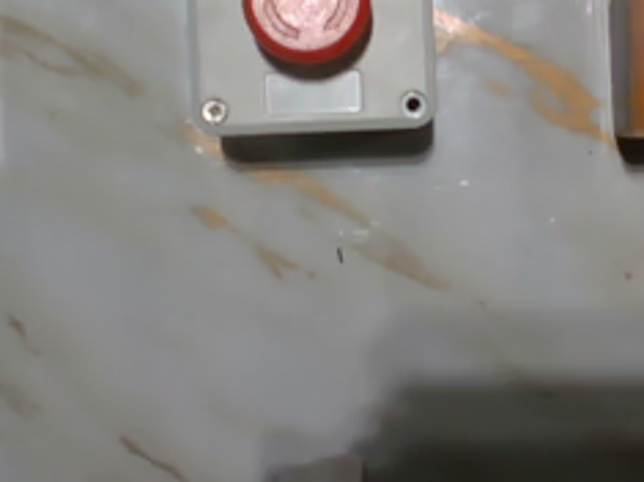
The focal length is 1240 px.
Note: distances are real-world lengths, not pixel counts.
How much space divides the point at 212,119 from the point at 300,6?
0.05m

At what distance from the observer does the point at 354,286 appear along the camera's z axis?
430 millimetres

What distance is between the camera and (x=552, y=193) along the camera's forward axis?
0.42 meters

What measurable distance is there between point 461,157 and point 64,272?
143 millimetres

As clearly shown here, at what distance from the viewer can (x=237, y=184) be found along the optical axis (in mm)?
429

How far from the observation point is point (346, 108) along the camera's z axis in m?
0.36

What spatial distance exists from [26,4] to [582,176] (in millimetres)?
200

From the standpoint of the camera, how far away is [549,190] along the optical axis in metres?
0.42

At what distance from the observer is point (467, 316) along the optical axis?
1.406ft

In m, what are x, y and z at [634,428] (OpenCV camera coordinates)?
(0.108, 0.065, 0.428)

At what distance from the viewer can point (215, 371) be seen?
43.4 cm

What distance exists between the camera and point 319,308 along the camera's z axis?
43.1 cm

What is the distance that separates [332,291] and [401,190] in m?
0.04

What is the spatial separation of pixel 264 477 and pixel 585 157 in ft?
0.52

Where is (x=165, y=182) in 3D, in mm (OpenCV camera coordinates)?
(-54, -20, 430)

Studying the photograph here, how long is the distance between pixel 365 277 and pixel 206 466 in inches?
3.37

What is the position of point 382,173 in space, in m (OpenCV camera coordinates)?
(0.021, -0.023, 0.426)

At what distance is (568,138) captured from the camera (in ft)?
1.39
